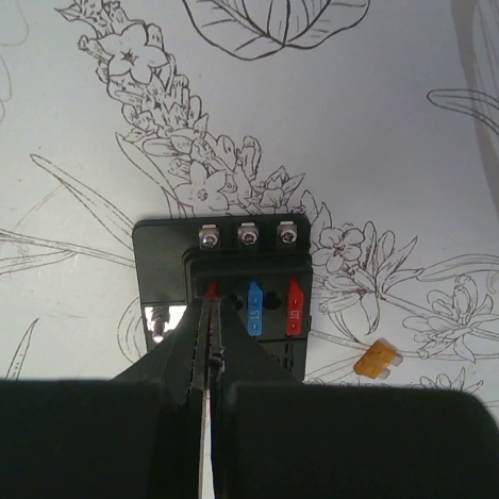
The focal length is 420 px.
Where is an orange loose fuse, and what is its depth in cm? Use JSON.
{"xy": [377, 362], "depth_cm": 20.0}
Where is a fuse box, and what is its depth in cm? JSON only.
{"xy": [238, 266], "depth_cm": 16.1}
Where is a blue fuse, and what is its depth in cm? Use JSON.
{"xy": [255, 303], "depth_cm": 15.9}
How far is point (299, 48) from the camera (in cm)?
14.1
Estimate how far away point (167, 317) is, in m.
0.177
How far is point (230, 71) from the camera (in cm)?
14.3
